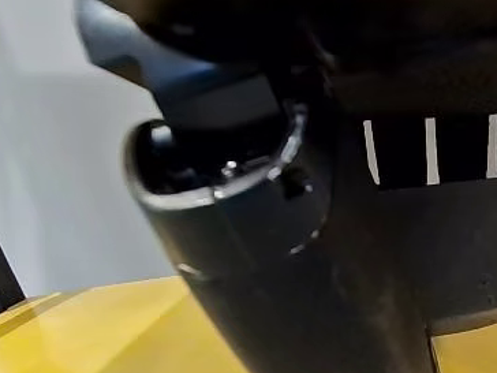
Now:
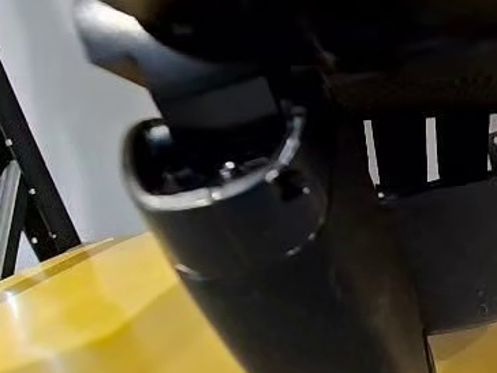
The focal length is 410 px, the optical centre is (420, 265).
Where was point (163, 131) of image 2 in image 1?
on the gripper
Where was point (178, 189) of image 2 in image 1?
on the gripper
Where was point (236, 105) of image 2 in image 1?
on the gripper
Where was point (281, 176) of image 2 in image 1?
on the gripper
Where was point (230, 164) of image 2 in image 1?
on the gripper
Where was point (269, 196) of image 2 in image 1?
on the gripper
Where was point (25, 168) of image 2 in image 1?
out of view
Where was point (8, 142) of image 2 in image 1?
out of view
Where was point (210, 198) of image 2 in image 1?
on the gripper
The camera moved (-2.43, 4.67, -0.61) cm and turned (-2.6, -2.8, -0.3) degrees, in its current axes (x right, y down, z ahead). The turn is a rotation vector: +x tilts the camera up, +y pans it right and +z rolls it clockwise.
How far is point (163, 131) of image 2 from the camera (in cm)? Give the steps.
Match in image 1: it moves with the camera, so can't triangulate
Depth by eye ≈ 5.8 cm
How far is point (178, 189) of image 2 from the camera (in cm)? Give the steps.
Match in image 1: it moves with the camera, so can't triangulate
Depth by eye ≈ 5.6 cm
